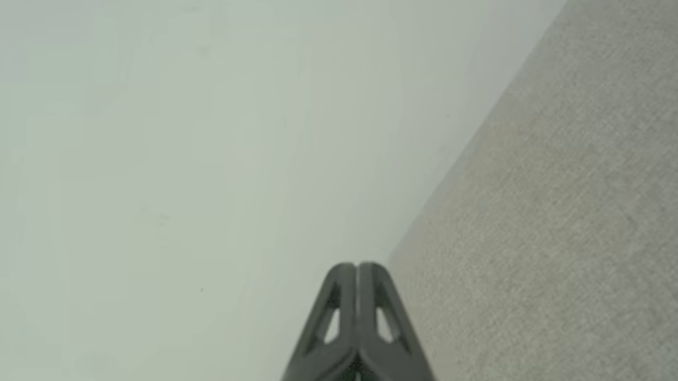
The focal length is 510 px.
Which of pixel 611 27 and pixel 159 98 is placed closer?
pixel 611 27

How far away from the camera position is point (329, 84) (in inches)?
24.61

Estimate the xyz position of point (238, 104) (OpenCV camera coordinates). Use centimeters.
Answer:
(-12.6, -10.6, 64.3)

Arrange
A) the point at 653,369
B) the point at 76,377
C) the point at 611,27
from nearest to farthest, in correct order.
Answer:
the point at 653,369, the point at 611,27, the point at 76,377

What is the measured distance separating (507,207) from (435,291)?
8.0 cm

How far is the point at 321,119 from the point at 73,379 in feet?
2.285

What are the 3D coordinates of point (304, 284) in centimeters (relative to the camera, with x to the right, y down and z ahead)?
(-5.4, 14.4, 76.5)

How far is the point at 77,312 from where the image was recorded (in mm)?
825

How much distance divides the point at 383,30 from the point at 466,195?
0.294 metres

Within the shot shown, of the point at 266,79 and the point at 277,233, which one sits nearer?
the point at 266,79

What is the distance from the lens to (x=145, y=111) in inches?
25.76

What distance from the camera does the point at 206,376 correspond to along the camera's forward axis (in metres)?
0.881

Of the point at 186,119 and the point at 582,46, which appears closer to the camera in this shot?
the point at 582,46

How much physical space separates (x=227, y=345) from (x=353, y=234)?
320mm

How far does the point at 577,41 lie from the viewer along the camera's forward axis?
319 millimetres

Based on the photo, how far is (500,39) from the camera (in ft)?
1.933

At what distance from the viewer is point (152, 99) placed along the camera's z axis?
64.8cm

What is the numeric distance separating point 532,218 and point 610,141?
0.057 m

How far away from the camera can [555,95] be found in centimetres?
31.4

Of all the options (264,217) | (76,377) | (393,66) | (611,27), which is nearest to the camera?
(611,27)

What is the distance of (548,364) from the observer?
0.214 m

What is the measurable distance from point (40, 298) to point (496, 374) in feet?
2.664

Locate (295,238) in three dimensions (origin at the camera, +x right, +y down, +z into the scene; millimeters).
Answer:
(-64, 69, 729)
